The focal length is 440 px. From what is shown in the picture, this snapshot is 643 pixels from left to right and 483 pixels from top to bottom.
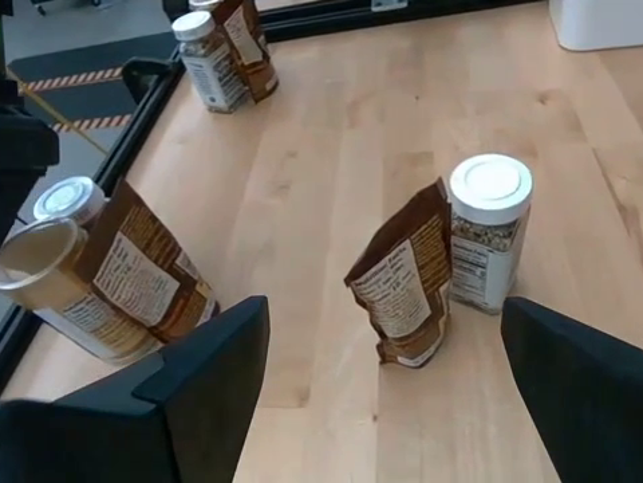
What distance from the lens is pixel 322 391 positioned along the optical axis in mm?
292

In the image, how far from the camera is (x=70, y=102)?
8.716 ft

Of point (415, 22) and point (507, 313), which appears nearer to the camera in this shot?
point (507, 313)

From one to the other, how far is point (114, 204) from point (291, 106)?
296 millimetres

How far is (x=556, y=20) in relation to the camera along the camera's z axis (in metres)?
0.480

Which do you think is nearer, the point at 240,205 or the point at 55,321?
the point at 55,321

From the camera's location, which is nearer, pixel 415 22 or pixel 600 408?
pixel 600 408

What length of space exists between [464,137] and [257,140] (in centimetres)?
22.4

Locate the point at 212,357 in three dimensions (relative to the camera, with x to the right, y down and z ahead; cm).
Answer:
(-1.8, 1.9, 7.3)

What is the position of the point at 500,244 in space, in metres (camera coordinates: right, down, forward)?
(0.102, 0.002, 0.240)

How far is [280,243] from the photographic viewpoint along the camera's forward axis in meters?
0.386

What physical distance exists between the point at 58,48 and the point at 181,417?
13.054ft

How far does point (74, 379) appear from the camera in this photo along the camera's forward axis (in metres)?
0.347

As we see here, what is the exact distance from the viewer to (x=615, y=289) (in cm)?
28.5

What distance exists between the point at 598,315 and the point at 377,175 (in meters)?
0.221

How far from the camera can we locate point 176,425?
0.061 meters

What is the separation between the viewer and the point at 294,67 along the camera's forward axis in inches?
22.88

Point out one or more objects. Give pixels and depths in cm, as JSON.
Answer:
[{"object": "sachet", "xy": [405, 287], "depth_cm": 23.6}, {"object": "white-lidded jar", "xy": [490, 232], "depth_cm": 23.8}]
